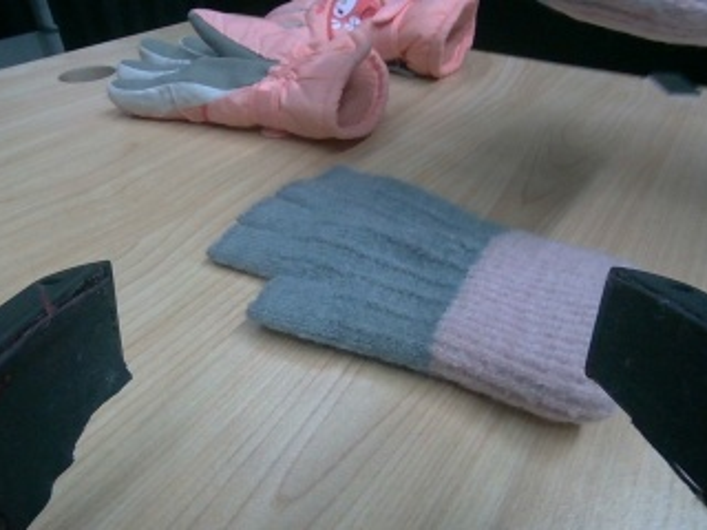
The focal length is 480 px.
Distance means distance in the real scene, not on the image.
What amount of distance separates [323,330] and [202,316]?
0.049m

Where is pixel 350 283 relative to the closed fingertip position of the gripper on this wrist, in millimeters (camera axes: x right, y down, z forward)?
(-1, -1, 65)

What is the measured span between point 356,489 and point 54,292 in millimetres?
94

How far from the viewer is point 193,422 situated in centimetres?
14.2

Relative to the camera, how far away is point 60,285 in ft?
0.241

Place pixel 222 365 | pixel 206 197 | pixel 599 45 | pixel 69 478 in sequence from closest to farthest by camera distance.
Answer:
pixel 69 478 → pixel 222 365 → pixel 206 197 → pixel 599 45

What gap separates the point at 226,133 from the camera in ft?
1.015

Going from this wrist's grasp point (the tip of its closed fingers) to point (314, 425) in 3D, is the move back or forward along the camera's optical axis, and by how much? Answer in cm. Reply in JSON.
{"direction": "forward", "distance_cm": 3.0}

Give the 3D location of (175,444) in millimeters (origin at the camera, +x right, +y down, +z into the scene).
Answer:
(-52, 53, 136)

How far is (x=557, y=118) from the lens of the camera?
0.337 metres

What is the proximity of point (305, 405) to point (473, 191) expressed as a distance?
15.6cm

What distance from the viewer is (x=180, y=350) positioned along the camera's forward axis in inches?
6.45

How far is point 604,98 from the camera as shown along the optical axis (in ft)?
1.207

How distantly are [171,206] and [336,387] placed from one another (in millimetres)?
140

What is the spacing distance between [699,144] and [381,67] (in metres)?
0.196

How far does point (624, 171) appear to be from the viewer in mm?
277

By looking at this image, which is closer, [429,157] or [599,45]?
[429,157]

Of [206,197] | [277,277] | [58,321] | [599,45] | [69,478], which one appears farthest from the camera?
[599,45]

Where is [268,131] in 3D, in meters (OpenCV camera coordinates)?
(-0.055, -0.086, 0.304)

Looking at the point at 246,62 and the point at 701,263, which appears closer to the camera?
the point at 701,263

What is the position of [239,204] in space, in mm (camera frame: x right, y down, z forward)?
(-59, -31, 241)

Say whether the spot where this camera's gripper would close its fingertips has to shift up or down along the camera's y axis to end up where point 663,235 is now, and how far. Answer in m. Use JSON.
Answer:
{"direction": "up", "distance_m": 0.021}

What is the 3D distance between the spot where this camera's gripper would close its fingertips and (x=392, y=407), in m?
0.053

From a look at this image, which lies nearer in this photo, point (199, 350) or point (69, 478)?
point (69, 478)

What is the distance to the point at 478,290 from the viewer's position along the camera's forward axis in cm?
17.1

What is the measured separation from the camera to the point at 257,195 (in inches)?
9.77

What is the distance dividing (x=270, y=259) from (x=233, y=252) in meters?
0.018
